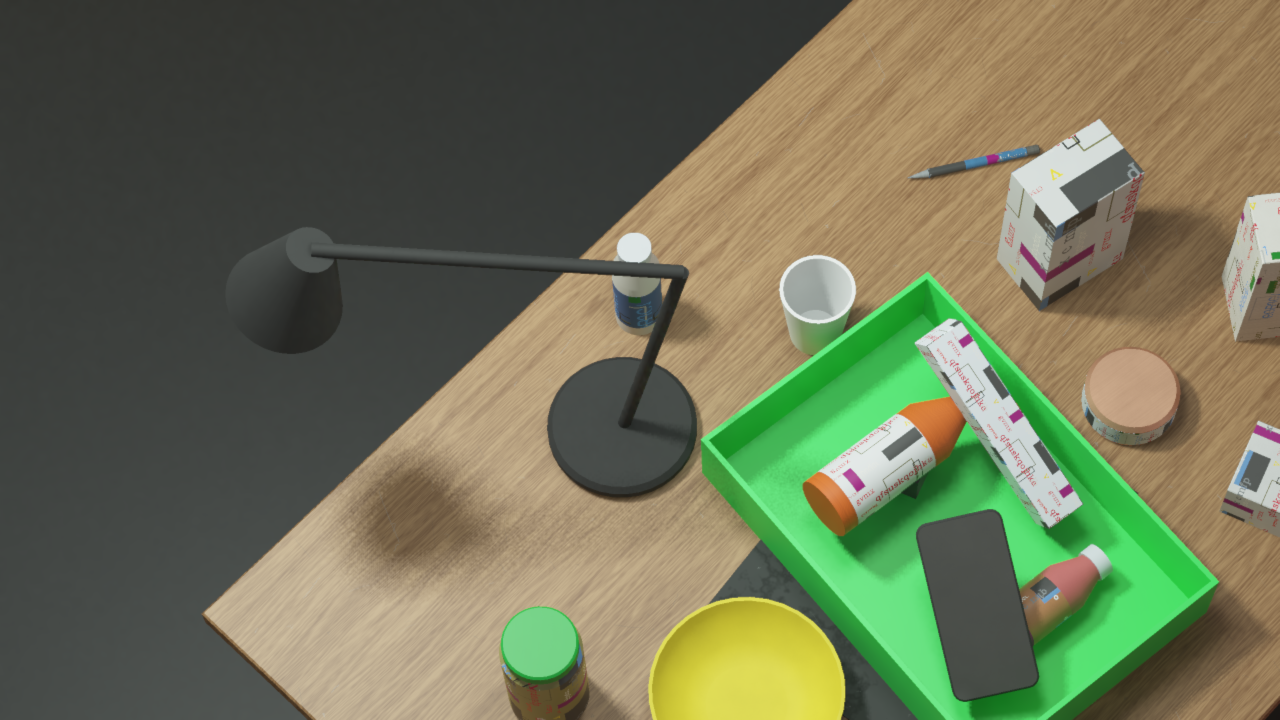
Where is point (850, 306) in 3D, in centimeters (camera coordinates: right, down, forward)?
(18.7, -4.7, 258.7)

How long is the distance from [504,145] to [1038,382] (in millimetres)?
1197

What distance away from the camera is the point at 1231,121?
2.754 m

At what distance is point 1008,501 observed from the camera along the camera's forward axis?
2595 mm

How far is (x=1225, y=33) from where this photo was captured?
2795 mm

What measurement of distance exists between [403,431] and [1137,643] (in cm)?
68.3

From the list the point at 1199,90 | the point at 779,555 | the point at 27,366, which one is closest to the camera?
the point at 779,555

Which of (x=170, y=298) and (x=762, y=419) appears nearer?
(x=762, y=419)

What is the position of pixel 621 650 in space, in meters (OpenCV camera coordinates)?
(-0.016, 0.254, 2.550)

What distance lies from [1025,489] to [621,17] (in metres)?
1.396

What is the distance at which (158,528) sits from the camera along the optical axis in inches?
136.69

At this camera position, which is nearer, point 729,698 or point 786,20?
point 729,698

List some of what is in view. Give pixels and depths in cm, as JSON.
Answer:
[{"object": "box", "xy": [999, 423], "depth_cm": 251.3}, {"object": "pen", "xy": [978, 162], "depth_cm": 273.4}]

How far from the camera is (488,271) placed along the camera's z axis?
3603 millimetres

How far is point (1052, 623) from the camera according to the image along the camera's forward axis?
2.510m

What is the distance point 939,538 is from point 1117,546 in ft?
0.620

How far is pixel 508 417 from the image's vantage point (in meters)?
2.649

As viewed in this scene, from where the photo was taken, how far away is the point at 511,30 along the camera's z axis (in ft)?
12.300
